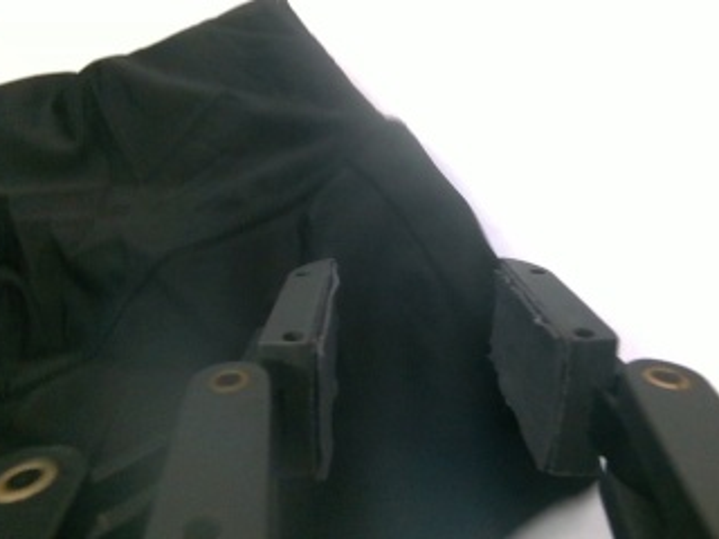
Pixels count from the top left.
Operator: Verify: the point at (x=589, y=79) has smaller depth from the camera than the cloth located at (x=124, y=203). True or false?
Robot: False
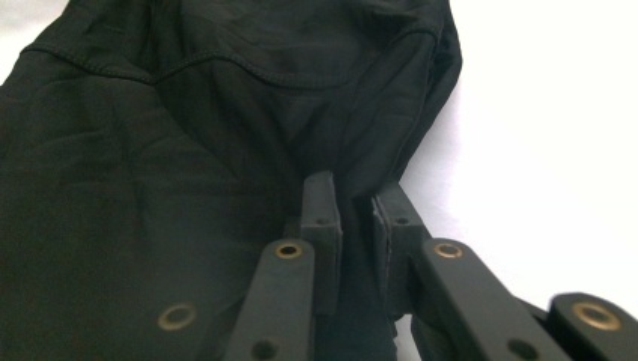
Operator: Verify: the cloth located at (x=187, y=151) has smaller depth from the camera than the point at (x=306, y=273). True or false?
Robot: False
